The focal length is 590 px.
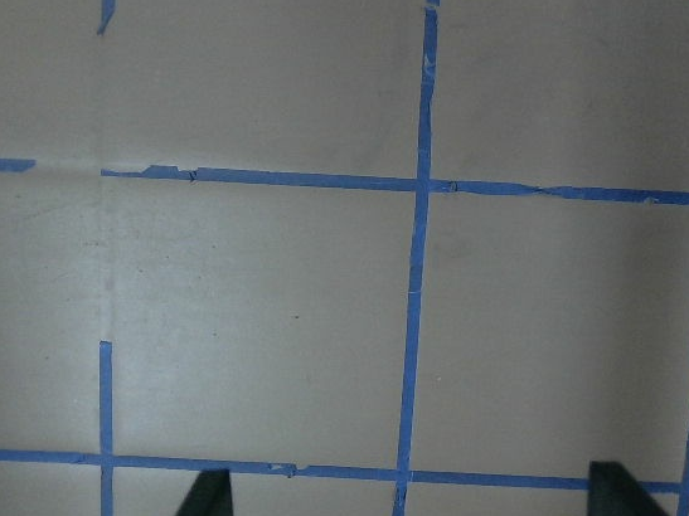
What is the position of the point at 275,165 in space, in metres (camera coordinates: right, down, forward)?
(-0.054, -0.072, 0.459)

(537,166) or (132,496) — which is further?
(132,496)

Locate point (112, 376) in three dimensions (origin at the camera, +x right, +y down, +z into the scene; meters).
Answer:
(-0.190, 0.098, 0.484)

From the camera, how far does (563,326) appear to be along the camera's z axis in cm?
46.6

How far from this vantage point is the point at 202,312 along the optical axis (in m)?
0.47

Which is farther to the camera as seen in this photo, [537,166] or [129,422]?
[129,422]

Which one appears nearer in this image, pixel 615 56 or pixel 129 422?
pixel 615 56

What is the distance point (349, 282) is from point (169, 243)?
0.479ft

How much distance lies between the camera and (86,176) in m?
0.47

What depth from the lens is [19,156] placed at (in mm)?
465

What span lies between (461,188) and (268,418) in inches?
9.61

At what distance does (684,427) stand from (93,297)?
0.49 metres

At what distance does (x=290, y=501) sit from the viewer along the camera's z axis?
493mm

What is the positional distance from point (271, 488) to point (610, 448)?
0.28 meters

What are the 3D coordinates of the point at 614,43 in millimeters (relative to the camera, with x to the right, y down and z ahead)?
(204, -162, 439)

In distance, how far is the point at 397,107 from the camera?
1.478 feet

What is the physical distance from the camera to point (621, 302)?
0.46 m

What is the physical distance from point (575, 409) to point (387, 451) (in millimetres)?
158

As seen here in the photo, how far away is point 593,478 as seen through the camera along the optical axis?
138 mm

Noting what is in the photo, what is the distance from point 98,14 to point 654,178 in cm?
44.3

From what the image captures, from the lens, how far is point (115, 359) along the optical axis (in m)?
0.48
